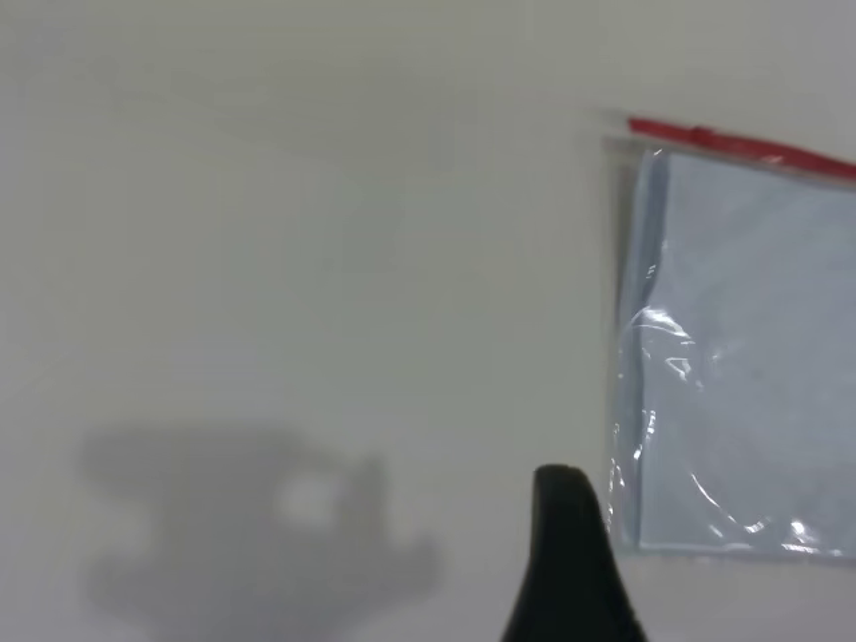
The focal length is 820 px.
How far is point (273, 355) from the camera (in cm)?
41.6
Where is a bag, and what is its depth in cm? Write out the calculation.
Location: (749, 348)
Edges: (730, 558), (736, 135)
Apparent span = sqrt((736 - 730)^2 + (558 - 135)^2) = 423 px
Physical span: about 24.4 cm
Depth = focal length * physical span / apparent span = 820 * 24.4 / 423 = 47.3 cm
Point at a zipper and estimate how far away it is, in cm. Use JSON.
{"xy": [749, 150], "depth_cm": 49.3}
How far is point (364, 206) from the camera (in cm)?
44.2
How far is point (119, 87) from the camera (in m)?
0.43
